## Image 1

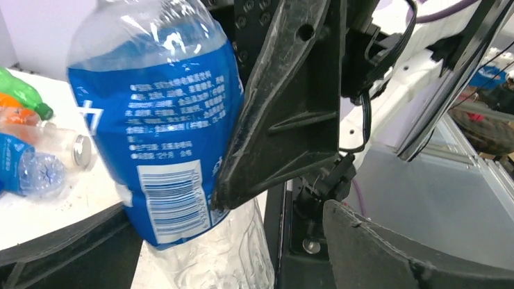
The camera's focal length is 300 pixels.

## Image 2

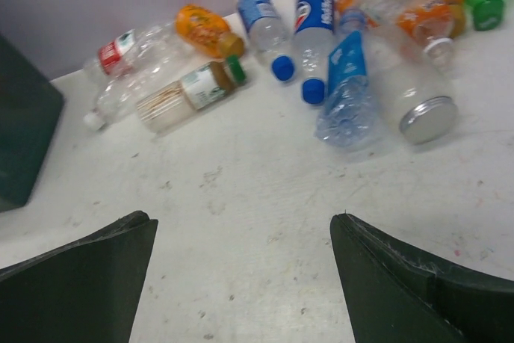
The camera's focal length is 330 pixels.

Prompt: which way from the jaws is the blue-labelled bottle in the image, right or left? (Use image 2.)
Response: Right

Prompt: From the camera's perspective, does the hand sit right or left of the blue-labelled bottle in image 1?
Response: Right

